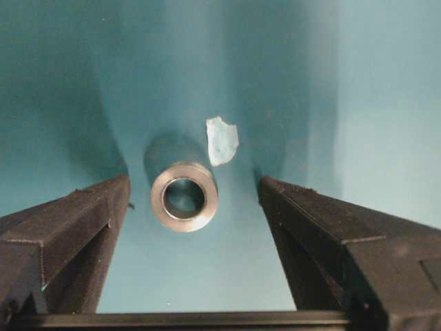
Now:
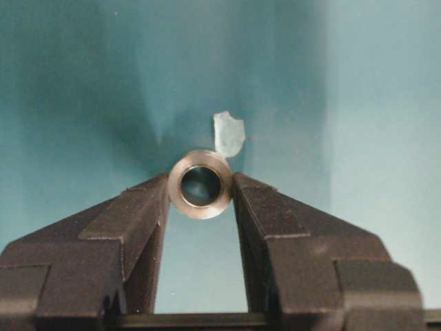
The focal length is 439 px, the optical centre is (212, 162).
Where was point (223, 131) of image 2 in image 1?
[216, 137]
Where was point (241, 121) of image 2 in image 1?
[234, 127]
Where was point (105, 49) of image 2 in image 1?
[92, 54]
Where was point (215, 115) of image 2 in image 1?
[207, 121]
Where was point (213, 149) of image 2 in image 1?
[206, 156]
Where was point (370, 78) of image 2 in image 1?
[369, 81]
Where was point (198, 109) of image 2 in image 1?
[190, 114]
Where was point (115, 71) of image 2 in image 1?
[103, 76]
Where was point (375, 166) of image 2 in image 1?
[374, 172]
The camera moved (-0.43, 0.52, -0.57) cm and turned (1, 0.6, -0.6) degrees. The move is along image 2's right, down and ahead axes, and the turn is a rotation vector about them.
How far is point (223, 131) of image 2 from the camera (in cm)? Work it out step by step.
Same point in image 1: (216, 137)
Lens distortion: small
Corrected for the turn = (216, 137) rotated by (-1, -0.6, 0.6) degrees = (212, 145)
Parallax in y = 145 − 131 = 14 px
Pixels from centre = 145 − 162 = -17 px
Depth = (focal length × move down − pixels from centre × move ahead) ÷ parallax = (439 × 0.52 − (-17) × (-0.57)) ÷ 14 = (228.28 − 9.69) ÷ 14 = 218.59 ÷ 14 = 15.6 cm
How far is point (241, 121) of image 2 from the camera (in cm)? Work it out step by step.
Same point in image 1: (234, 127)
Lens distortion: small
Corrected for the turn = (234, 127) rotated by (-1, -0.6, 0.6) degrees = (230, 135)
Parallax in y = 135 − 121 = 14 px
Pixels from centre = 135 − 162 = -27 px
Depth = (focal length × move down − pixels from centre × move ahead) ÷ parallax = (439 × 0.52 − (-27) × (-0.57)) ÷ 14 = (228.28 − 15.39) ÷ 14 = 212.89 ÷ 14 = 15.2 cm
